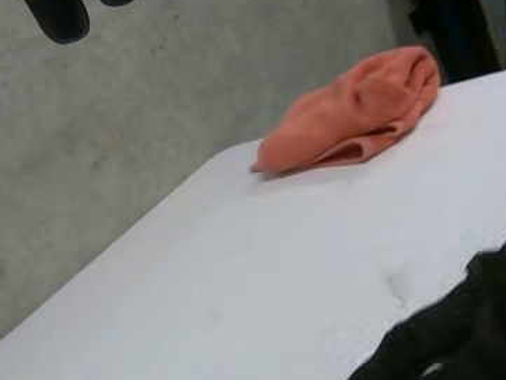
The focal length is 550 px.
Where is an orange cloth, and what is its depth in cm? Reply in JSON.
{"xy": [351, 112], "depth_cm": 63.0}
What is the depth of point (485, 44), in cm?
184.4
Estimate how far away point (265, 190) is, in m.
0.695
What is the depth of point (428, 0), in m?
1.882
